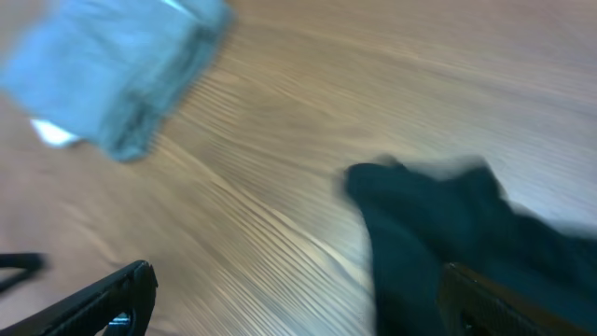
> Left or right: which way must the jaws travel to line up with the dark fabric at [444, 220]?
right
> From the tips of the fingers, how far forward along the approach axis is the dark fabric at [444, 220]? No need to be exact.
14 centimetres
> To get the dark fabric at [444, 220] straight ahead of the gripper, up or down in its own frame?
down
